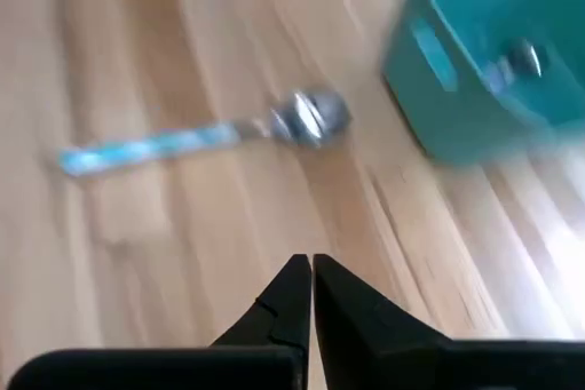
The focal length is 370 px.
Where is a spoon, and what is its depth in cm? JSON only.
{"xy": [305, 124], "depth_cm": 23.9}
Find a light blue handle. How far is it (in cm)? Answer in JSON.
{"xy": [82, 161], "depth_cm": 20.7}
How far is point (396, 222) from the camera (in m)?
0.239
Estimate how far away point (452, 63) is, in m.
0.200
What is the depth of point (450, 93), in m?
0.211
